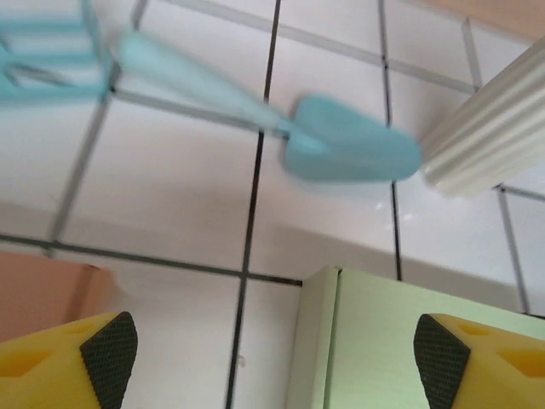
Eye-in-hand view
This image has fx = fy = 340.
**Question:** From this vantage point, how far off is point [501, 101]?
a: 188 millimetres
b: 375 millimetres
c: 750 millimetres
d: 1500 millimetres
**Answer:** a: 188 millimetres

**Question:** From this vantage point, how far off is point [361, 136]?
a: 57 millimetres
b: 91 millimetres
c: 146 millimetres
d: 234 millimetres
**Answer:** d: 234 millimetres

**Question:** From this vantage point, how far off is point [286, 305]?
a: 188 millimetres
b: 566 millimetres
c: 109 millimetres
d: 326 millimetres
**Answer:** a: 188 millimetres

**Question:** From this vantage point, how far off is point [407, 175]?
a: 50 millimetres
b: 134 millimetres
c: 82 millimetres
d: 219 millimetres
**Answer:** d: 219 millimetres

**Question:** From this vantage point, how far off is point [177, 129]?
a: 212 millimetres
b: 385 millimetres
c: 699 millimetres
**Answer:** a: 212 millimetres

